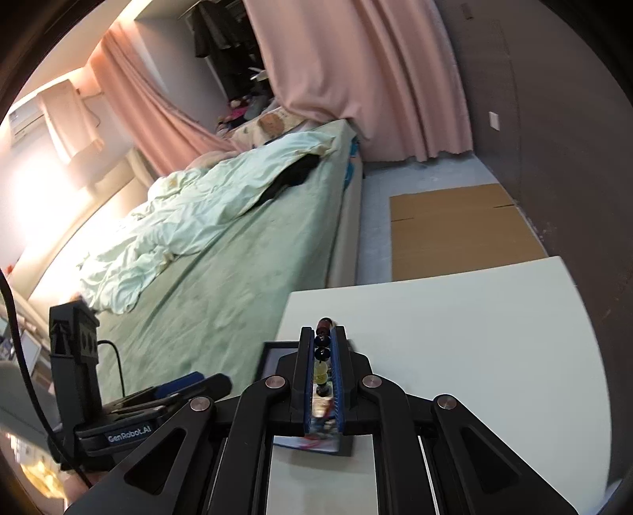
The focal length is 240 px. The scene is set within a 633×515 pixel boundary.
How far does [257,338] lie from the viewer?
14.14 inches

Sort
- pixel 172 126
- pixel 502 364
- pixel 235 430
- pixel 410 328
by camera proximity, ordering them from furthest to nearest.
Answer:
1. pixel 172 126
2. pixel 410 328
3. pixel 502 364
4. pixel 235 430

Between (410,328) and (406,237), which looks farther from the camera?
(406,237)

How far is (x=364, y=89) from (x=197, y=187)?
1.099m

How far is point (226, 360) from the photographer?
34.5 cm

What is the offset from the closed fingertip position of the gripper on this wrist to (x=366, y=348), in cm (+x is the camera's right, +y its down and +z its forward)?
(5.5, 5.5, 15.1)

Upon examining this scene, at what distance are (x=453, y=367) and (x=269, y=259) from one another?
0.393 m

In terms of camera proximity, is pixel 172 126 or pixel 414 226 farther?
pixel 172 126

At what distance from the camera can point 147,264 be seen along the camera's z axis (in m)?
0.730

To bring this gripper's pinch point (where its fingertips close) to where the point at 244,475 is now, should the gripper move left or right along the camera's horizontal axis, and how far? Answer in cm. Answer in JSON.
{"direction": "left", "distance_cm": 1.8}

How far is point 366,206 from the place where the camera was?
1.314 m

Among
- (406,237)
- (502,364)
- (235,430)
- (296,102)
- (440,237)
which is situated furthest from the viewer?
(296,102)

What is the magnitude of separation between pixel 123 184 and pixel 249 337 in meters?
2.292

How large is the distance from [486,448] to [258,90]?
281.2 cm

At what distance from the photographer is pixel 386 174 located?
4.939 ft

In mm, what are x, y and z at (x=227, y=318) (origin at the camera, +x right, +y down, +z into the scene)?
(-166, 83, 411)

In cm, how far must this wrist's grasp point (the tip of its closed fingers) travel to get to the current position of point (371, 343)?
17.2

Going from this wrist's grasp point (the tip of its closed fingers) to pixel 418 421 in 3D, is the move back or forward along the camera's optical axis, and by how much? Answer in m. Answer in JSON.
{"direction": "back", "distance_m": 0.068}

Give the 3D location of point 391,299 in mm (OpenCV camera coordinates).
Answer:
(96, 36, 315)

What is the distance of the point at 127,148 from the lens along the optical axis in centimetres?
157.4

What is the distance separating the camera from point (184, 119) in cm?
139.4

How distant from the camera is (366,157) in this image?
1.492 m

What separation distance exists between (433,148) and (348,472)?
1.666m

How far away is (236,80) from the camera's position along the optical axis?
4.964ft

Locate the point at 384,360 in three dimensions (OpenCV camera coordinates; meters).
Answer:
(0.074, 0.101, 0.261)

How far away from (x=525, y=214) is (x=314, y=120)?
128.7 cm

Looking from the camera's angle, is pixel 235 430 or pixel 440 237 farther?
pixel 440 237
